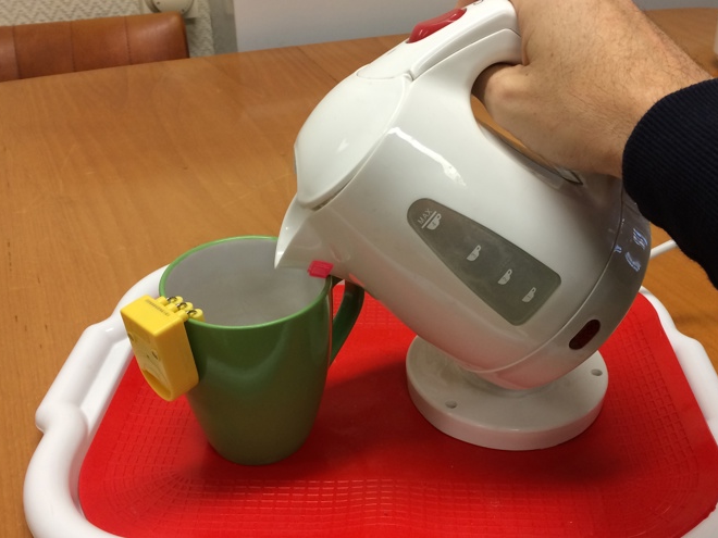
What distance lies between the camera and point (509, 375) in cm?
45

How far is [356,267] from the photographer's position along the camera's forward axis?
0.42m

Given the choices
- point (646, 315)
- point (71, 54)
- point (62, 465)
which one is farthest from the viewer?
point (71, 54)

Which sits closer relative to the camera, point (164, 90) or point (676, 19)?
point (164, 90)

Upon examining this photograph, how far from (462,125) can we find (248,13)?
2.89 feet

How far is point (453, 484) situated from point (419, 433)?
0.16 feet

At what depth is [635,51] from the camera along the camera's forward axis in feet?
1.29

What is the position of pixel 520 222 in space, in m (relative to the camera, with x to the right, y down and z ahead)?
(0.09, -0.02, 0.39)

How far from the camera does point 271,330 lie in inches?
16.1

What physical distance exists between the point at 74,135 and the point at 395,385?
54 cm

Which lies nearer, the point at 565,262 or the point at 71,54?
the point at 565,262

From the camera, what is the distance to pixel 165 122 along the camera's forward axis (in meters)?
0.90

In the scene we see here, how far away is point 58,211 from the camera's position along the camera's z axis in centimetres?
74

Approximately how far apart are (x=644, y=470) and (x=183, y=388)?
0.92 feet

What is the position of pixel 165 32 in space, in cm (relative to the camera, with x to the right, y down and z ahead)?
(-30, -37, 117)

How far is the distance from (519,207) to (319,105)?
0.12 metres

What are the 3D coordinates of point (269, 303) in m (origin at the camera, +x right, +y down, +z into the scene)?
(-0.06, 0.02, 0.50)

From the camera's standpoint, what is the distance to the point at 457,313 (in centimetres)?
42

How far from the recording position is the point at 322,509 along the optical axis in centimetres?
44

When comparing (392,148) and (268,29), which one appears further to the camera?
(268,29)

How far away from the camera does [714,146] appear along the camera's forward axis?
343mm

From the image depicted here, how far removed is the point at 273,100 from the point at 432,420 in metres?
0.58

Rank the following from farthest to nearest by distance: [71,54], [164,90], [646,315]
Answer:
1. [71,54]
2. [164,90]
3. [646,315]
